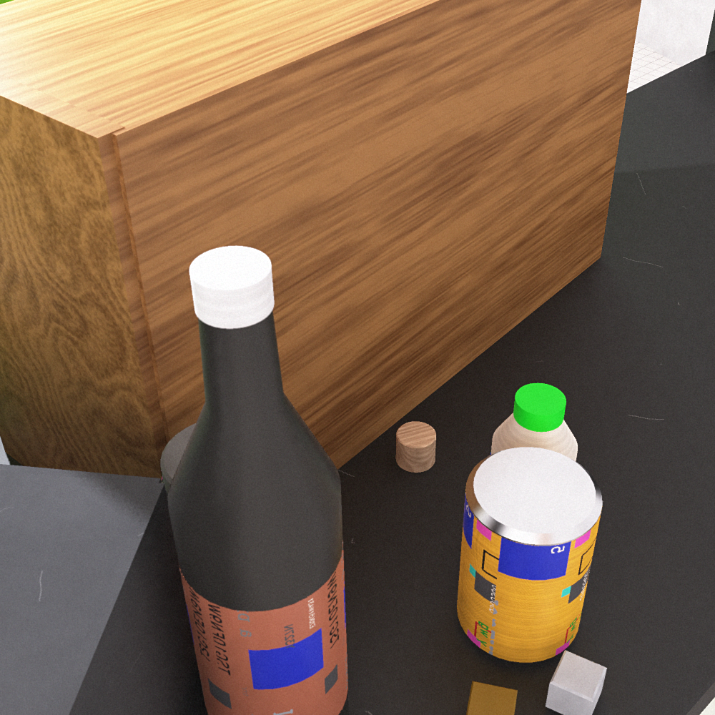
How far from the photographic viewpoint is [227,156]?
497 mm

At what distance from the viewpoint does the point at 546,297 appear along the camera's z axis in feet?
2.854

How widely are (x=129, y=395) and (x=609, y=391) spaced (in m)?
0.398

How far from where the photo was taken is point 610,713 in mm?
549

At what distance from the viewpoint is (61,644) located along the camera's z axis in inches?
15.32

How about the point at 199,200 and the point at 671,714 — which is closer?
the point at 199,200

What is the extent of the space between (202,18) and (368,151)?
121mm

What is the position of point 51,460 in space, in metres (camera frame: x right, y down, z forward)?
(-0.208, 0.070, 0.670)

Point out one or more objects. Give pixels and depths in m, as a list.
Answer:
- can (526,553): 0.514 m
- cylinder (415,446): 0.688 m

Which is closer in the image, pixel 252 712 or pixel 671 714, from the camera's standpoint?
pixel 252 712

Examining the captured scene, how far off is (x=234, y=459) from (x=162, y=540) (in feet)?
0.309

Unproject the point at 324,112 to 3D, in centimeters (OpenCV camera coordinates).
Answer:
(-1.8, -13.5, 54.2)

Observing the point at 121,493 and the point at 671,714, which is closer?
the point at 121,493

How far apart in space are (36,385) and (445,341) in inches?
11.97

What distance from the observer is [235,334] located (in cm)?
36.3

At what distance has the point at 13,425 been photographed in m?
0.688

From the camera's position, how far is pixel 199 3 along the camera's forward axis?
58.2 cm

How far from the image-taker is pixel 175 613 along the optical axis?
19.40 inches
